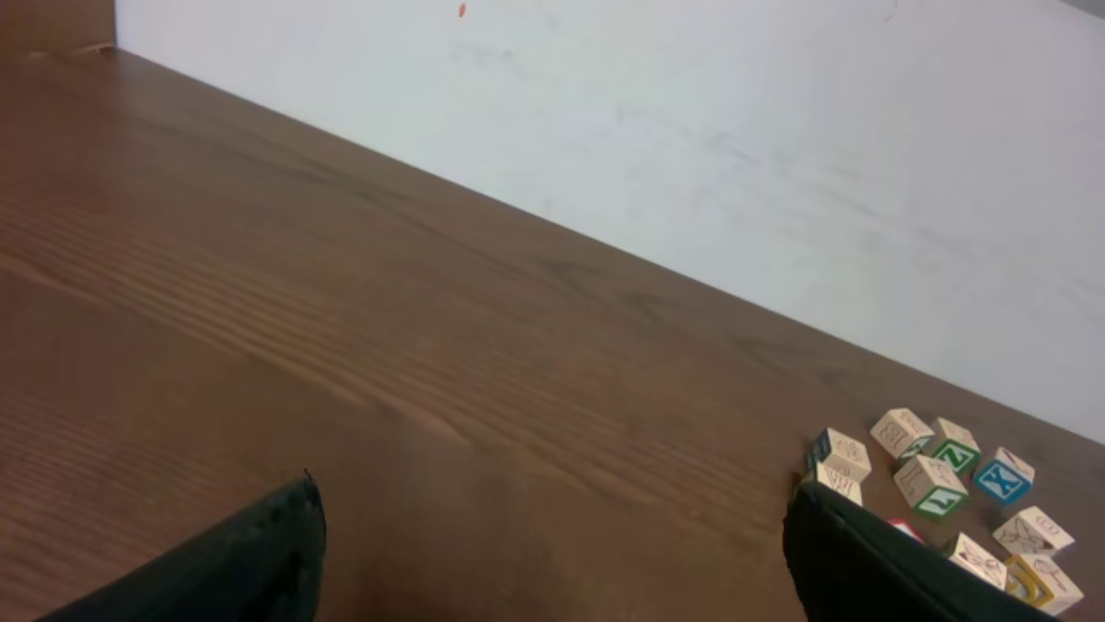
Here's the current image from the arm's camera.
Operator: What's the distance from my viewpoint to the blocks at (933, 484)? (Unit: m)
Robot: Close to 0.403 m.
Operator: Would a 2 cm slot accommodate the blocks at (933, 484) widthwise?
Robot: no
